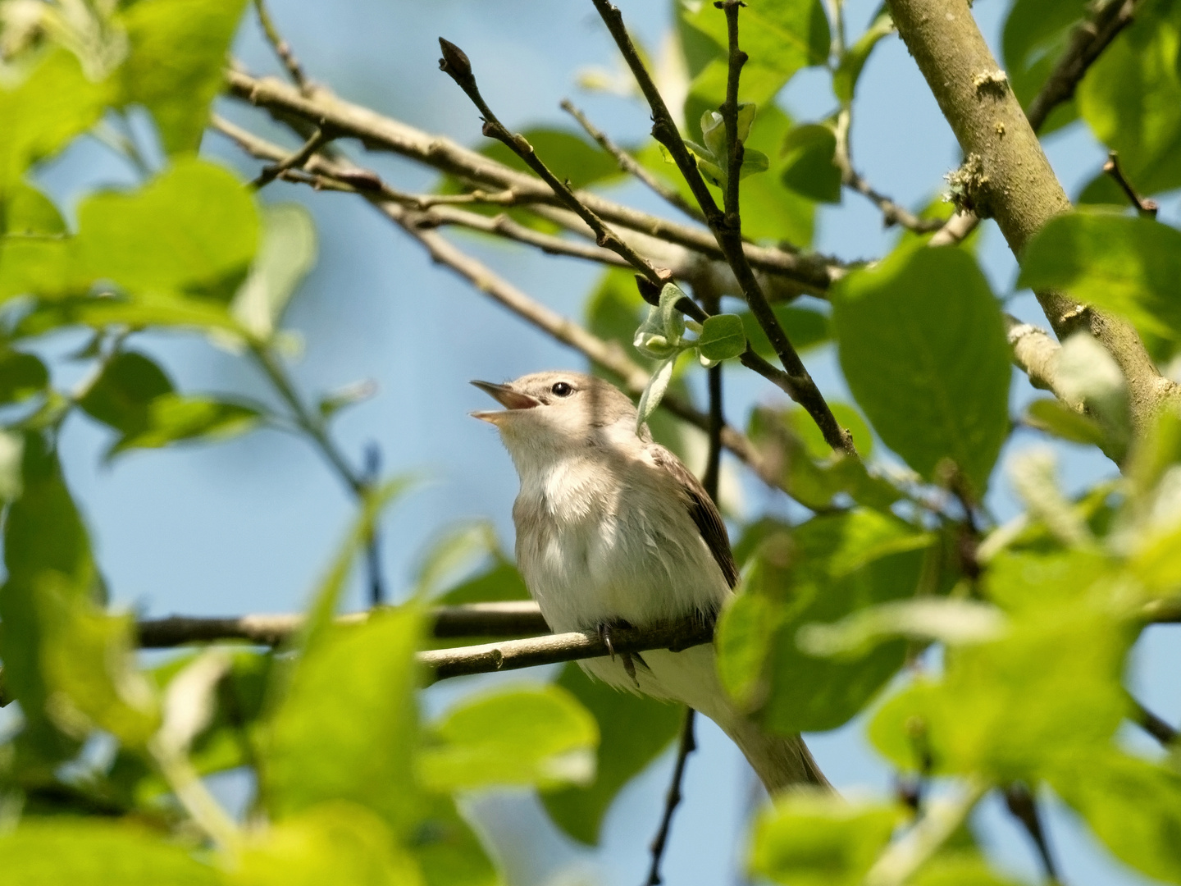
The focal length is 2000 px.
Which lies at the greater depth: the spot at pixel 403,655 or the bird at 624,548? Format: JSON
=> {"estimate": "bird at 624,548"}
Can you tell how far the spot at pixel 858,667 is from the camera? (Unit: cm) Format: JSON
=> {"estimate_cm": 28.7}
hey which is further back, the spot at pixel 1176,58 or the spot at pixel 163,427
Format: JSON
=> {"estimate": "spot at pixel 1176,58"}
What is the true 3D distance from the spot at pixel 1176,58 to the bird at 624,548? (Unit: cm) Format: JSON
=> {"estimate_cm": 19.8}
